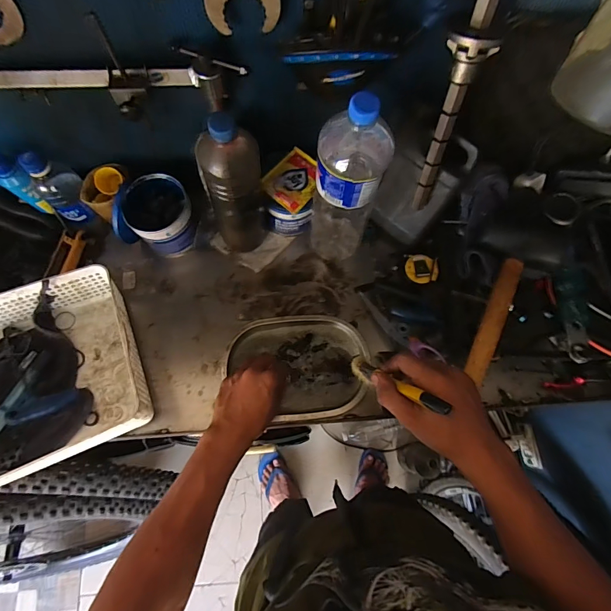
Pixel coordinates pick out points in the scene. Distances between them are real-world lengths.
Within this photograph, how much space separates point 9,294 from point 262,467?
3.274ft

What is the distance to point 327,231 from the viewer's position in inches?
25.84

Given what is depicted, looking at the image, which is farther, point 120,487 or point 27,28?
point 120,487

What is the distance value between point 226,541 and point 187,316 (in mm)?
994

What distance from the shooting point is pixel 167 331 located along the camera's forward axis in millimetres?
615

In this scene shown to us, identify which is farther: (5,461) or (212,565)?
(212,565)

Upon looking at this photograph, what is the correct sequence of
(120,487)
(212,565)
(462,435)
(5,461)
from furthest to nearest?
(212,565), (120,487), (5,461), (462,435)

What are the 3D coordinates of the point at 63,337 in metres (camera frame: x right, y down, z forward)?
(-0.373, 0.049, 0.576)

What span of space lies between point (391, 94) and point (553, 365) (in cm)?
48.6

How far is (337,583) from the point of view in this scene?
12.77 inches

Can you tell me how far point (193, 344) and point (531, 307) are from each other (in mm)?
524

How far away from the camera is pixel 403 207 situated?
599mm

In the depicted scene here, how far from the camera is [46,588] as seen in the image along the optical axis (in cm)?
123.2

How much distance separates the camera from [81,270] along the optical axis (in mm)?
557

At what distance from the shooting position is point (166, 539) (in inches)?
14.56

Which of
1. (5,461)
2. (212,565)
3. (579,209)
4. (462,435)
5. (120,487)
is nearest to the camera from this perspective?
(462,435)

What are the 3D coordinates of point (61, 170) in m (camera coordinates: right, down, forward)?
(-0.378, -0.208, 0.578)

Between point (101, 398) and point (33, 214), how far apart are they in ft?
1.07

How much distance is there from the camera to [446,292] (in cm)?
61.5

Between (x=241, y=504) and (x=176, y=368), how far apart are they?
90.4 centimetres

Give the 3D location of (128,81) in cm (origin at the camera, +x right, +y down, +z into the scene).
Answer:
(-20.5, -26.0, 43.4)

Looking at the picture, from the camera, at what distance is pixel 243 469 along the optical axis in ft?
4.29

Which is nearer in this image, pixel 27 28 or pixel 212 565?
pixel 27 28
